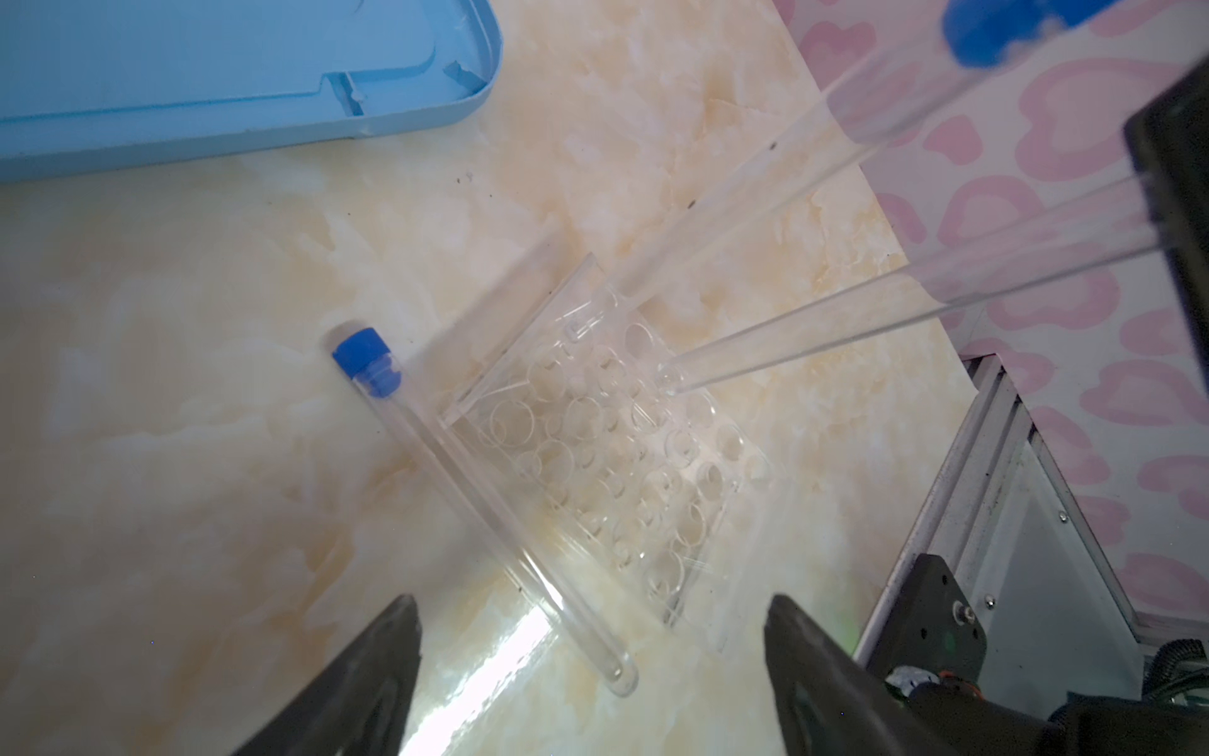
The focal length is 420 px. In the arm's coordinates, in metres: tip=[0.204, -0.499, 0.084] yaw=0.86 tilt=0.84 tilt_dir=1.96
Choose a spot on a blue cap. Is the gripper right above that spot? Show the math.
Blue cap: pixel (363, 348)
Going straight down, the gripper lands at: (494, 573)
Gap right in the picture ~ -0.051 m
Gap up in the picture ~ 0.070 m
Picture right, in the arm's axes = (cos(yaw), sin(yaw)) = (cos(0.86), sin(0.86)) = (0.652, 0.758)
Picture up, in the arm's axes = (-sin(yaw), cos(yaw)) = (-0.758, 0.652)
Move = gap right * picture right + gap up * picture up = -0.051 * (0.652, 0.758) + 0.070 * (-0.758, 0.652) = (-0.086, 0.007) m
Goal = tip + move = (0.204, -0.499) + (-0.086, 0.007) = (0.118, -0.492) m
Length of the move = sqrt((-0.086)**2 + 0.007**2) = 0.086 m
Lined up (within 0.02 m)? 0.086 >= 0.02, so no
